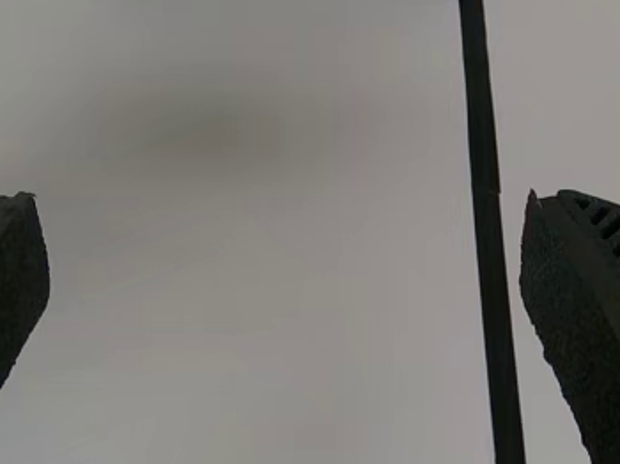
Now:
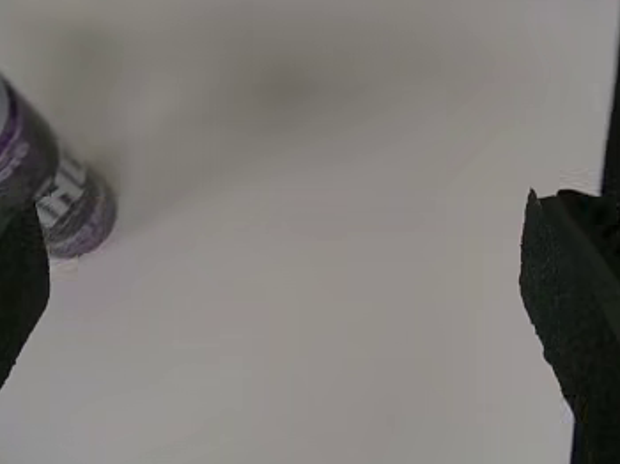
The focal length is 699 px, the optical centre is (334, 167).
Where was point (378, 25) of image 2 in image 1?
[242, 77]
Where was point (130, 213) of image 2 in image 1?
hidden
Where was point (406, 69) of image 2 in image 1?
[275, 111]
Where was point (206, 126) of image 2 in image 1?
[96, 201]
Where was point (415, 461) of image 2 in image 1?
out of view
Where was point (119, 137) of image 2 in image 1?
hidden
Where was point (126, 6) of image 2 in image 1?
[1, 105]
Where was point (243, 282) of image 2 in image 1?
[156, 339]
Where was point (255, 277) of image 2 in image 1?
[167, 332]
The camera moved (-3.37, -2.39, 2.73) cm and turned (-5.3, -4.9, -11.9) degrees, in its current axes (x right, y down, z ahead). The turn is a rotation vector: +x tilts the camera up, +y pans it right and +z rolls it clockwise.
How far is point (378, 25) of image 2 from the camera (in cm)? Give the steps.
In image 1: (242, 77)
Lens distortion: small
With the camera's turn undone = (242, 77) rotated by (5.3, 4.9, 11.9) degrees = (328, 0)
Disparity in x = 328 - 378 = -50 px
Pixels from centre = 328 - 334 = -6 px
Depth = (focal length × move right - pixels from centre × move ahead) / disparity = (699 × (-3.37) - (-6) × 2.73) / (-50) = (-2355.63 - (-16.38)) / (-50) = -2339.25 / (-50) = 46.8 cm
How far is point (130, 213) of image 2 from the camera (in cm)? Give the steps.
In image 1: hidden, so can't triangulate
Depth ≈ 43.1 cm
